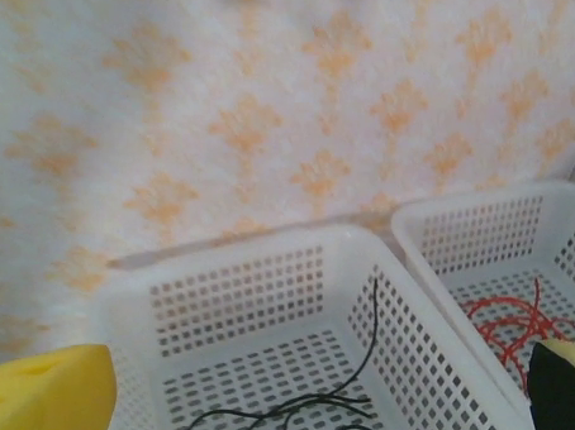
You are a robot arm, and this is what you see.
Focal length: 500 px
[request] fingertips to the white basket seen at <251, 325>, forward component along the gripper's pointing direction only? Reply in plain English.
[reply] In the gripper's forward direction, the gap from the tips to the white basket seen at <251, 325> measures 31.6 centimetres.
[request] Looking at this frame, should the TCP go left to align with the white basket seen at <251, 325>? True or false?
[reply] True
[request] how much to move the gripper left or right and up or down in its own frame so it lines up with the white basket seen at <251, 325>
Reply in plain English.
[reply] In the gripper's own frame, pointing the fingers straight at the white basket seen at <251, 325> calls for a shift of 6.3 centimetres to the left and 27.2 centimetres down.
